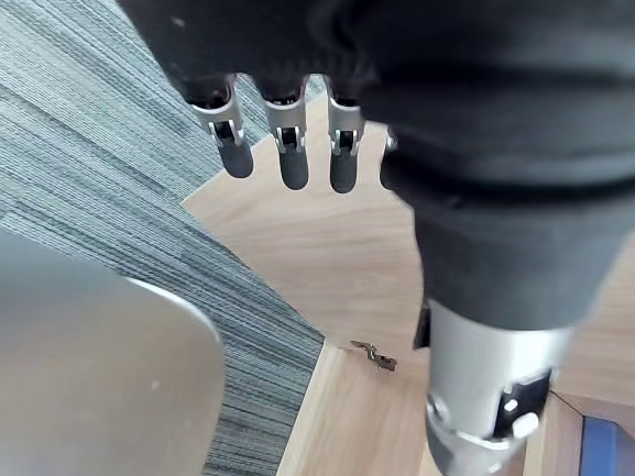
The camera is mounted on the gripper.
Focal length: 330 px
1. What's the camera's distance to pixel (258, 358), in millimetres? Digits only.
659
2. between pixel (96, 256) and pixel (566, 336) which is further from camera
pixel (96, 256)
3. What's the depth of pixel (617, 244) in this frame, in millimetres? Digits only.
49
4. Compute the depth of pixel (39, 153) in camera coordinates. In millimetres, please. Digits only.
510
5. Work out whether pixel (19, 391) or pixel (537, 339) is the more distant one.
pixel (19, 391)
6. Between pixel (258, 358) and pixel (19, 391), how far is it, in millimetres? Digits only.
608
